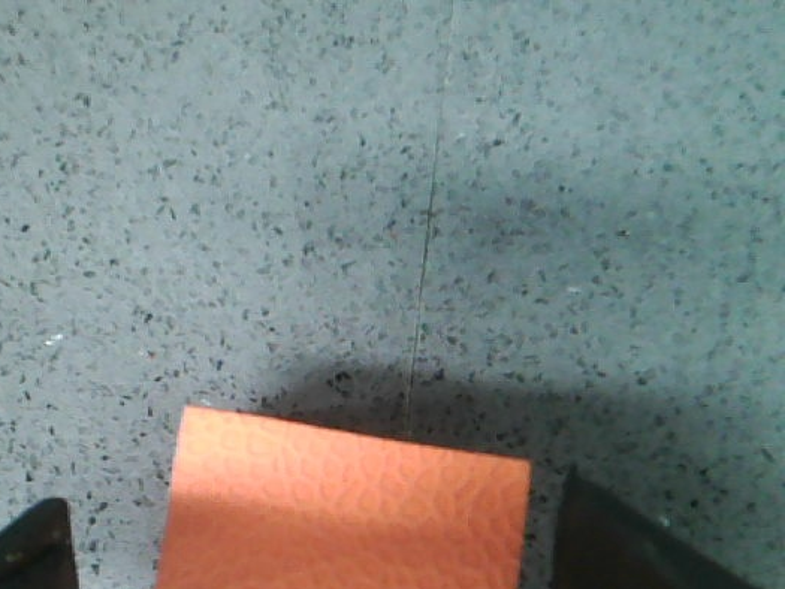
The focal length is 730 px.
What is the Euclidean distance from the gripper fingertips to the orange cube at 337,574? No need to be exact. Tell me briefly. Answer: About 1 cm.
